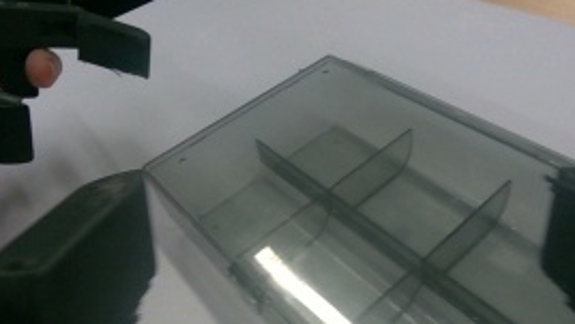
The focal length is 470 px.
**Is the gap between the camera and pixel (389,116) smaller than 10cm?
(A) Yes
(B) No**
(B)

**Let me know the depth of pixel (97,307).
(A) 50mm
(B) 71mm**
(B)

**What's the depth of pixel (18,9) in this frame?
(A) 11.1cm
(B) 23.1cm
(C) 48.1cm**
(B)

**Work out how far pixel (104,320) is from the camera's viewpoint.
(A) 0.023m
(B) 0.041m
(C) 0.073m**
(C)

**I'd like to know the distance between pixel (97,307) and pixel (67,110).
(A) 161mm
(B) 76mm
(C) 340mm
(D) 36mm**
(C)

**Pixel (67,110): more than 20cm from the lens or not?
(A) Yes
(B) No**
(A)

